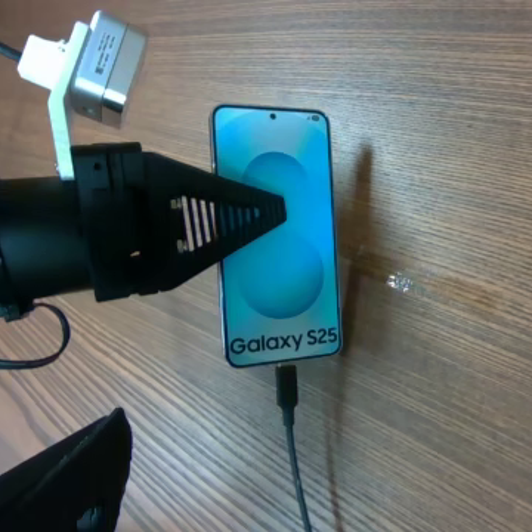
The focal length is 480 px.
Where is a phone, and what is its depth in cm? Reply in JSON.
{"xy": [278, 282], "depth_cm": 26.7}
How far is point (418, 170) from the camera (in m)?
0.283
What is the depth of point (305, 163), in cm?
26.7
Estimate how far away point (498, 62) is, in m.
0.269
